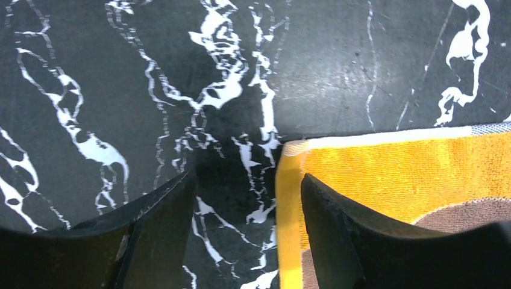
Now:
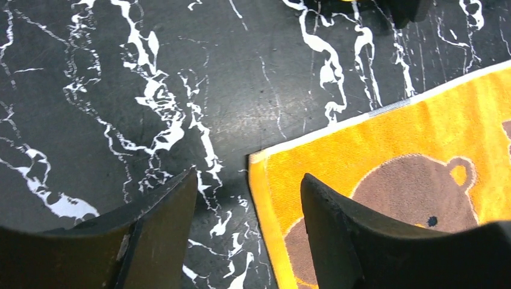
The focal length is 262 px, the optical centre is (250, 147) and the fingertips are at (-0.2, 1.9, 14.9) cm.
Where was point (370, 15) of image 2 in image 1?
out of view
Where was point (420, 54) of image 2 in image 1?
out of view
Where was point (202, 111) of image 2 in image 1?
[270, 66]
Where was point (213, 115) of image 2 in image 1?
[284, 74]
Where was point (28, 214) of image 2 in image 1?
[55, 148]
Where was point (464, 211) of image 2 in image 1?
out of view
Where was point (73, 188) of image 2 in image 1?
[104, 130]
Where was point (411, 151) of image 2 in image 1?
out of view
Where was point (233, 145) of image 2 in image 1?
[300, 119]
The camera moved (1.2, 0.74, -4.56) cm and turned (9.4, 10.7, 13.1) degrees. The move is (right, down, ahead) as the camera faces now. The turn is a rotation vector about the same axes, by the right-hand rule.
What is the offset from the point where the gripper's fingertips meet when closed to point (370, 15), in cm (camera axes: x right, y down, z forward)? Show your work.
Match in image 1: out of view, so can't triangulate
Depth by eye ≈ 22.6 cm
Right of the camera ≈ 10.5 cm
Down from the camera ≈ -11.5 cm
Offset = (right, down, depth) − fingertips = (10.5, -11.5, 22.6) − (-0.2, 1.9, 14.9) = (10.7, -13.4, 7.7) cm
Would the fingertips close on that exact spot? no
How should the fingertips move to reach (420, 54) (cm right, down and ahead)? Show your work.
Match in image 1: out of view, so can't triangulate
Depth by eye ≈ 23.8 cm
Right of the camera ≈ 15.7 cm
Down from the camera ≈ -8.6 cm
Offset = (right, down, depth) − fingertips = (15.7, -8.6, 23.8) − (-0.2, 1.9, 14.9) = (15.9, -10.5, 8.9) cm
Would the fingertips close on that exact spot? no
